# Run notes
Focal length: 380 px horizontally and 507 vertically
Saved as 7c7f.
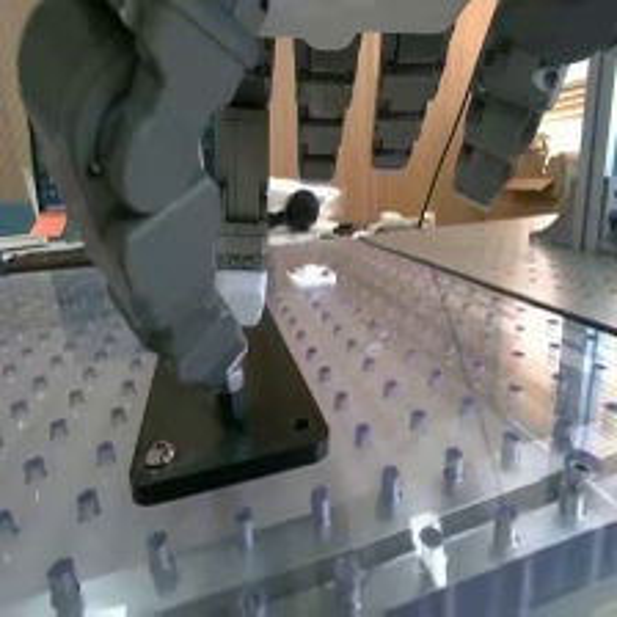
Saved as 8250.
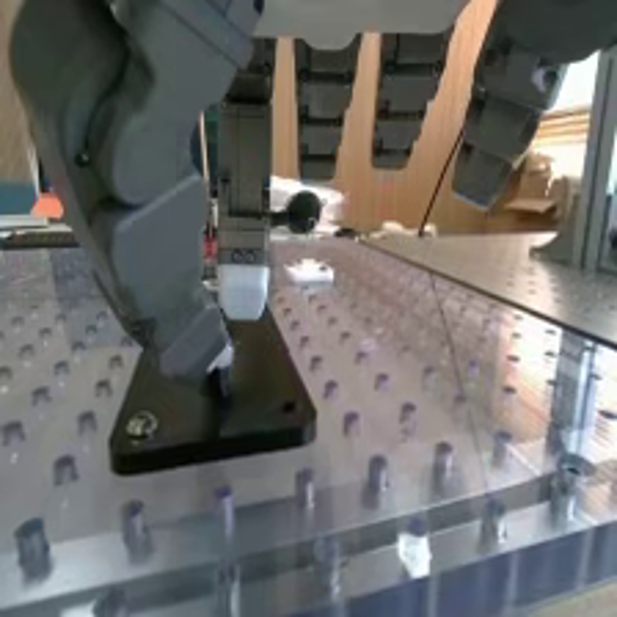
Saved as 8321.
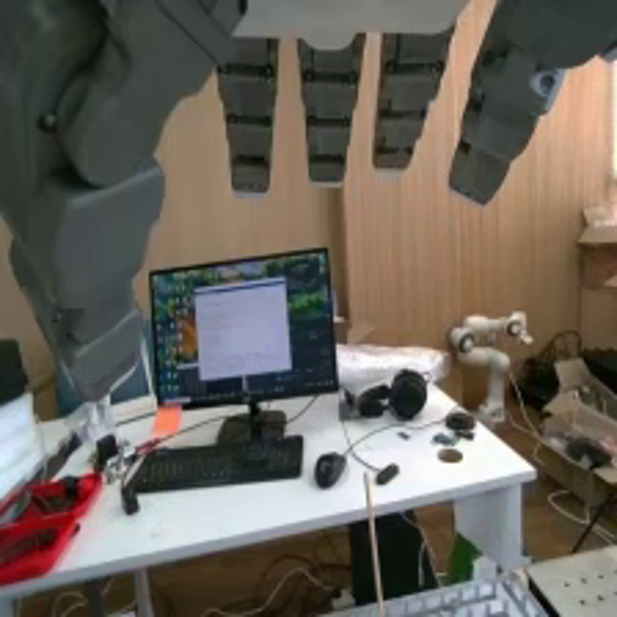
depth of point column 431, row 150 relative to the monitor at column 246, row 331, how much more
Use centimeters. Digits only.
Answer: 161.3
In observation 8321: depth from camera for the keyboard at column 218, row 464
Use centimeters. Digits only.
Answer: 97.4
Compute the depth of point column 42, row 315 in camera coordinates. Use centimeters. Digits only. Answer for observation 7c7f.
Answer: 31.7
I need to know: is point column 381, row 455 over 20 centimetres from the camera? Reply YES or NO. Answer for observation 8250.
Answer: NO
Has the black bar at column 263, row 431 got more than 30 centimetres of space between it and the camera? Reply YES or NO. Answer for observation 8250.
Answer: NO
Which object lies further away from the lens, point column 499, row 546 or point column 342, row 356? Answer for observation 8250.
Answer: point column 342, row 356
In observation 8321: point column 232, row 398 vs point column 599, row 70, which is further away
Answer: point column 599, row 70
